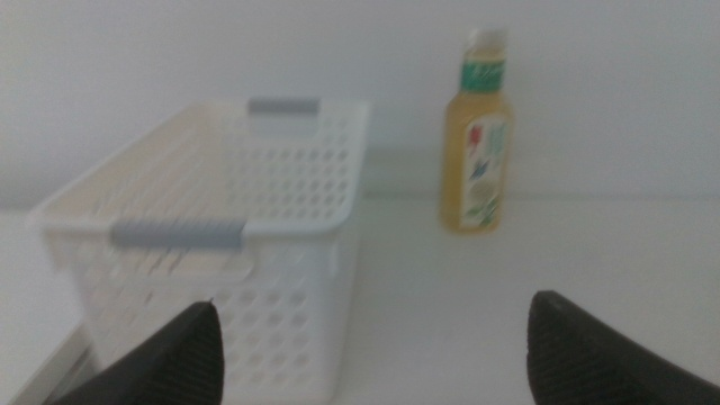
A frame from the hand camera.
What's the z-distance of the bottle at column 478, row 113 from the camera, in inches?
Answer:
18.8 in
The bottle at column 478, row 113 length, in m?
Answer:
0.203 m
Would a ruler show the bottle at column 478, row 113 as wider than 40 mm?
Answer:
Yes
